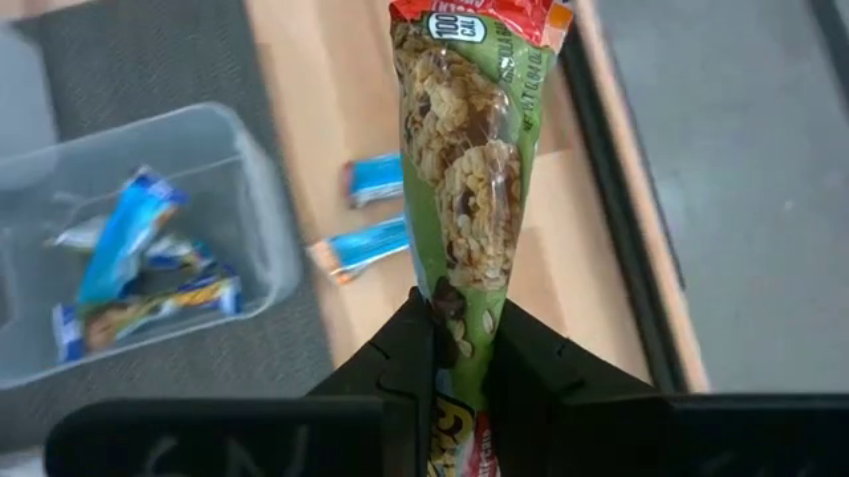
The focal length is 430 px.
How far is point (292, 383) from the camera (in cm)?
33.6
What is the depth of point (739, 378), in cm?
114.5
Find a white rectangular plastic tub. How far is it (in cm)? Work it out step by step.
Location: (193, 143)
Opposite edges: (96, 134), (157, 339)
Apparent size = √((157 - 96)² + (339 - 134)²) = 214 px
Real size ≈ 14.7 cm
Depth = focal length · real size / apparent size = 430 · 14.7 / 214 = 29.5 cm
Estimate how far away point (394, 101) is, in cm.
35.5
